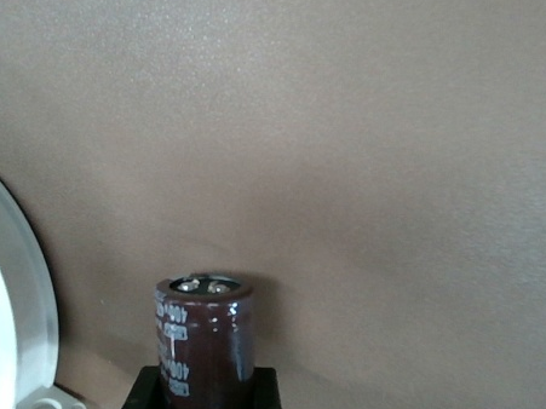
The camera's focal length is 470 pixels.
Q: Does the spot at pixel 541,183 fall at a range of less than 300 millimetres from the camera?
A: yes
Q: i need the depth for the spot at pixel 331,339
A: I'd say 163 millimetres.
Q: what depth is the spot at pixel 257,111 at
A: I'd estimate 151 millimetres.
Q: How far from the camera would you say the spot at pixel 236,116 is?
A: That's 152 millimetres.
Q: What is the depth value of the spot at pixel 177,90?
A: Somewhere near 152 millimetres.
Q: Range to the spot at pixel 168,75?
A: I'd say 151 millimetres.
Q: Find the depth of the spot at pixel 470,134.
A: The camera is 148 millimetres from the spot at pixel 470,134.
